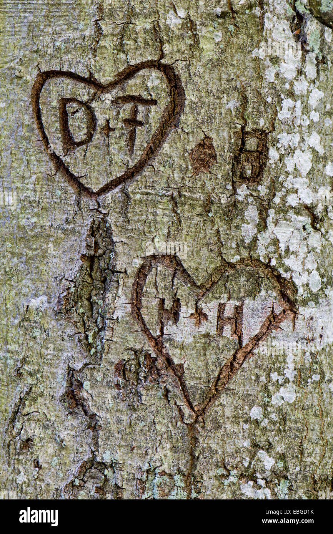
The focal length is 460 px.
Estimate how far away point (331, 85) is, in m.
0.44
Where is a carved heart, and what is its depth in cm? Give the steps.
Position in the image: (200, 292)
Endpoints: (147, 337), (294, 292)
Size in the image = sqrt((294 - 147)^2 + (337 - 292)^2) = 154 px
Physical size: about 14.5 cm
Depth = focal length * physical size / size in the image = 460 * 14.5 / 154 = 43.3 cm
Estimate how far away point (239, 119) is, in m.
0.43
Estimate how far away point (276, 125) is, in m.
0.43
